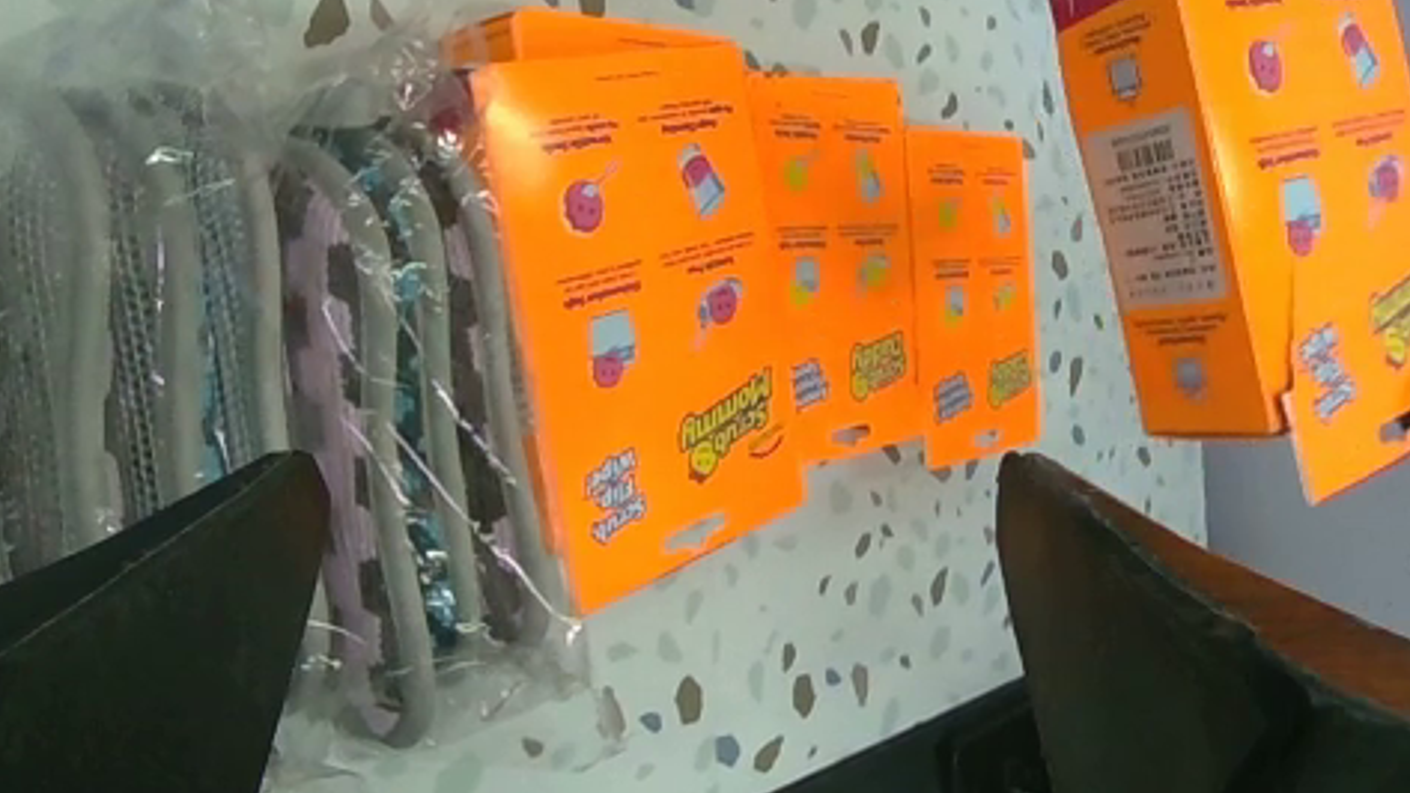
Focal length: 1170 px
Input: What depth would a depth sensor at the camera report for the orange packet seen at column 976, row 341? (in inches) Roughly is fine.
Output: 21 in.
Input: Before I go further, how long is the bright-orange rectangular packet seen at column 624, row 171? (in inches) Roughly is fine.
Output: 6 in.
